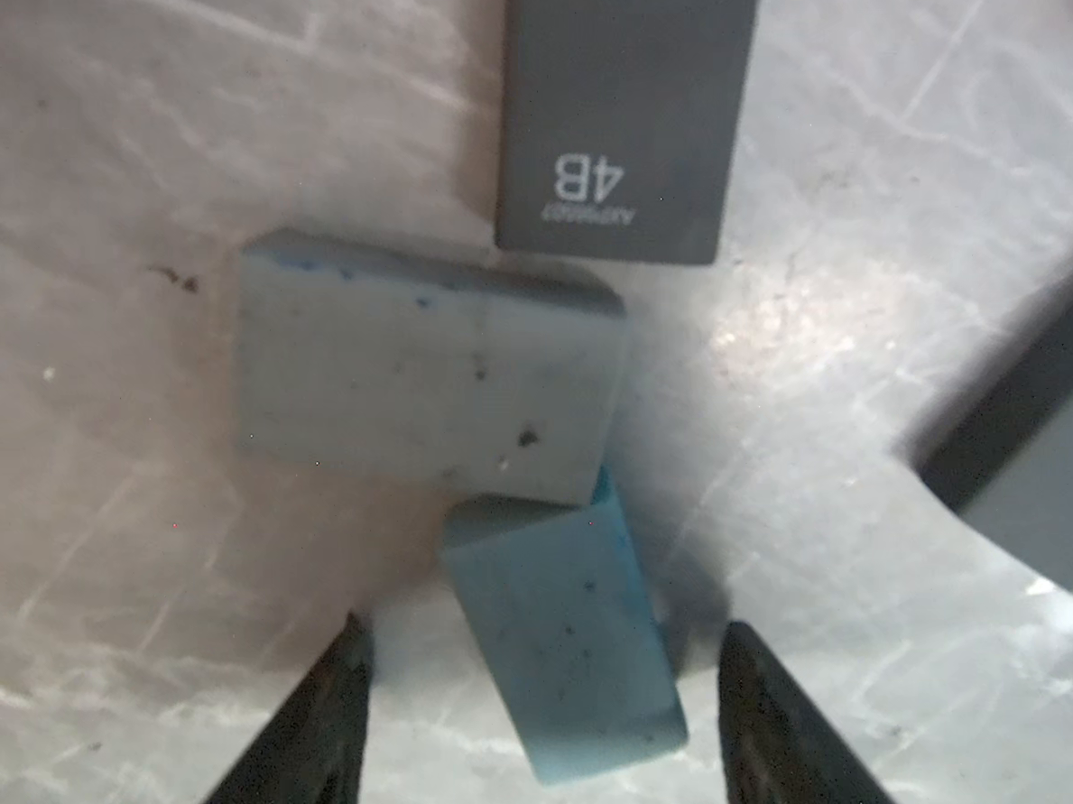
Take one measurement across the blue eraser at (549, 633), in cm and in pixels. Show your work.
True size ≈ 2.5 cm
Opposite edges: (483, 655), (652, 599)
Apparent size = √((652 - 483)² + (655 - 599)²) = 178 px
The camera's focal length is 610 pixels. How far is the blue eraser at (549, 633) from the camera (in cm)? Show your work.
Depth = focal length × true size / apparent size = 610 × 2.5 / 178 = 8.6 cm
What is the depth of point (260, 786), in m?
0.065
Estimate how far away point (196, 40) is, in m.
0.067
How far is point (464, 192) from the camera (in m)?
0.073
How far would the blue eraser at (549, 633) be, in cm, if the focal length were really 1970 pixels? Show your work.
Depth = focal length × true size / apparent size = 1970 × 2.5 / 178 = 27.7 cm
